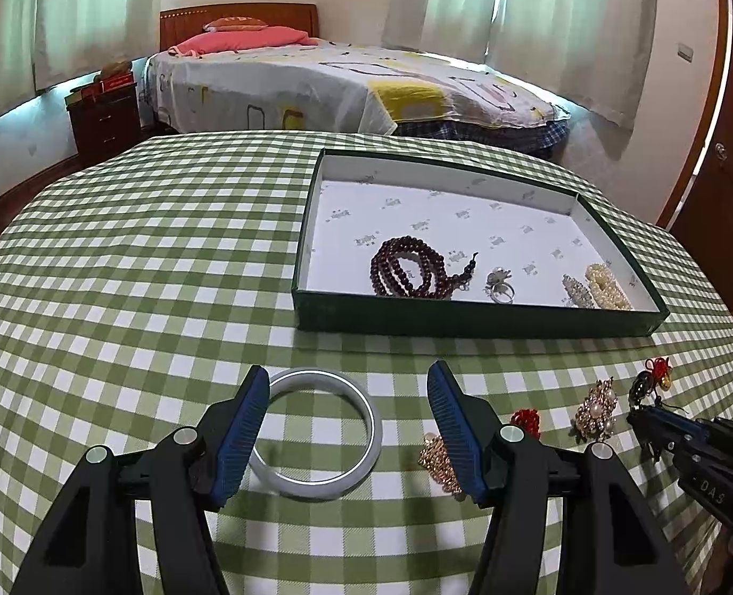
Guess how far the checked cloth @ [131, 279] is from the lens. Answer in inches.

8.0 inches

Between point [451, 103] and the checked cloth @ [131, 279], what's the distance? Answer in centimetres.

72.8 centimetres

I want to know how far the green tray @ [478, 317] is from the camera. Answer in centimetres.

18.8 centimetres

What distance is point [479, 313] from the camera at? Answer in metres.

0.185 metres

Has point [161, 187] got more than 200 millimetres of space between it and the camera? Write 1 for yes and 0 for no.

1

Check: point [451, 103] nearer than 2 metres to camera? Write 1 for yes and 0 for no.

1

